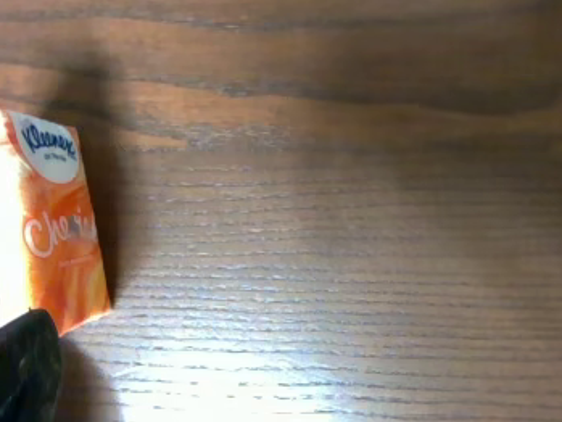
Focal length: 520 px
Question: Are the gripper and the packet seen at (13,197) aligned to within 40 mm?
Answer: No

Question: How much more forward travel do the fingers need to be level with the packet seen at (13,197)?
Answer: The packet seen at (13,197) lies ahead of the gripper tips, along the gripper axis, by 63 mm.

